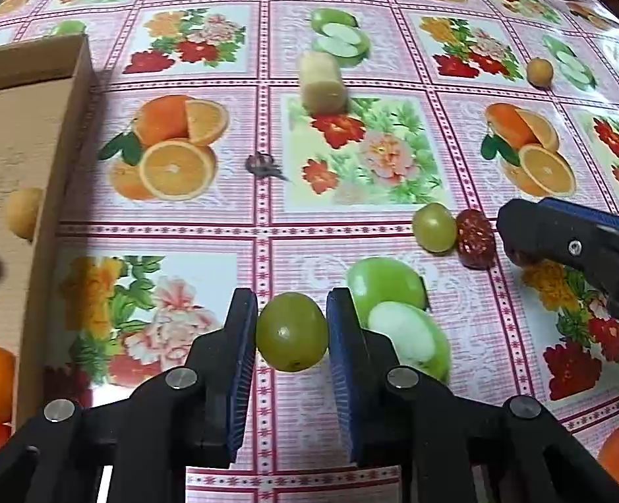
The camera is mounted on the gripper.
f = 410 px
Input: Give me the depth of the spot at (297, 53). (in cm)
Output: The spot at (297, 53) sits about 28.3 cm away.
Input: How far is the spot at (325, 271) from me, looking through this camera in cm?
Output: Roughly 20.0 cm from the viewpoint.
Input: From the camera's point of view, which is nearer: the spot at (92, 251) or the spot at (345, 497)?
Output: The spot at (345, 497) is nearer the lens.
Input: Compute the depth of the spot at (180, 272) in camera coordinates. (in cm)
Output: The spot at (180, 272) sits about 19.2 cm away.
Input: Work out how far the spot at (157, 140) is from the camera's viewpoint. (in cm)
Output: It's roughly 23.1 cm from the lens.
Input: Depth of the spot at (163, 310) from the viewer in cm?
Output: 18.1 cm.
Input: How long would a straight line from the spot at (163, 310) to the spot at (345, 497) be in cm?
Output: Approximately 11.7 cm.
